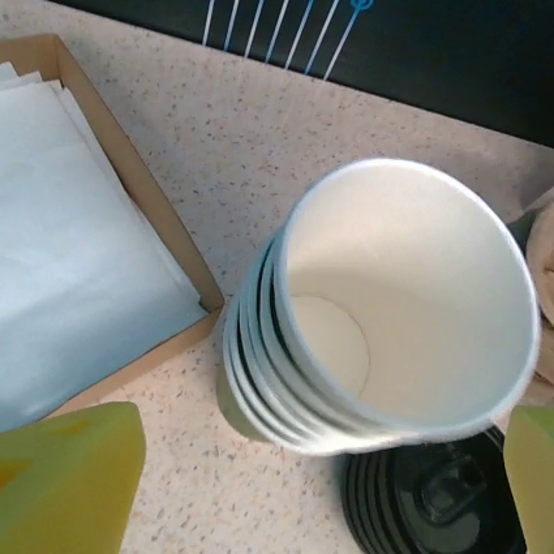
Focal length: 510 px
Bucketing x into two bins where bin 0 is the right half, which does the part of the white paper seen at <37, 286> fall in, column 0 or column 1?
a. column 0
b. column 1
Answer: b
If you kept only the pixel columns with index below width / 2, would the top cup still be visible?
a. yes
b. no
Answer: b
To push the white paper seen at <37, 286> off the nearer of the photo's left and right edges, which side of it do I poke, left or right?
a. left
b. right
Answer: b
